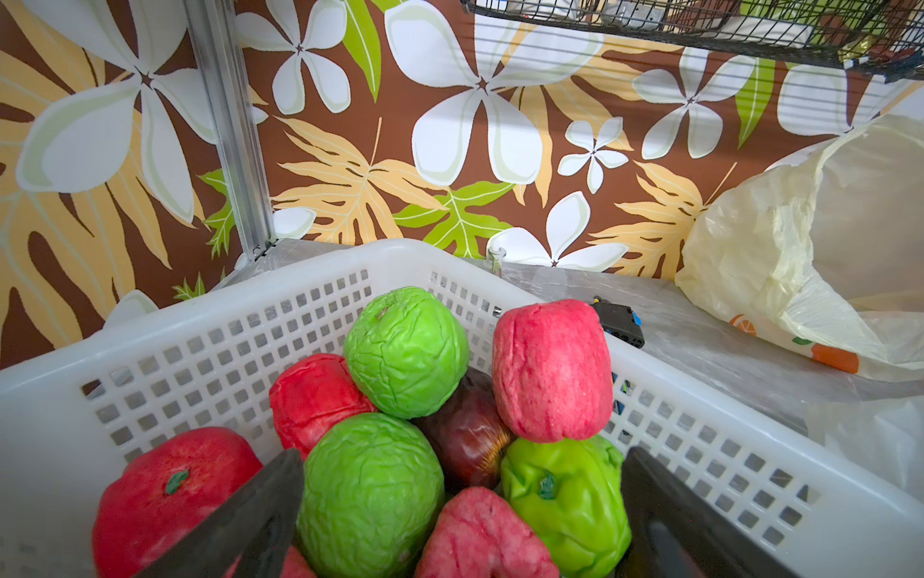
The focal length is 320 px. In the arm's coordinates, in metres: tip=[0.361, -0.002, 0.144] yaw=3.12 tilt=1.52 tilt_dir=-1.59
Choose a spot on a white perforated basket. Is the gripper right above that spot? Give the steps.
White perforated basket: at (300, 281)
Where the gripper would land: (442, 566)
Offset right in the picture ≈ -0.105 m
Offset up in the picture ≈ 0.132 m
Picture right, in the arm's axes = (cos(yaw), sin(yaw)) = (cos(3.12), sin(3.12)) = (-1.000, 0.022)
Picture up, in the arm's axes = (-sin(yaw), cos(yaw)) = (-0.022, -1.000)
Move = offset right · picture right + offset up · picture up = -0.105 · (-1.000, 0.022) + 0.132 · (-0.022, -1.000) = (0.102, -0.134) m
Goal = tip + move = (0.361, -0.002) + (0.102, -0.134) = (0.463, -0.136) m
Length of the move = √(0.102² + (-0.134)²) = 0.168 m
Lined up (within 0.02 m)? 0.168 ≥ 0.02, so no
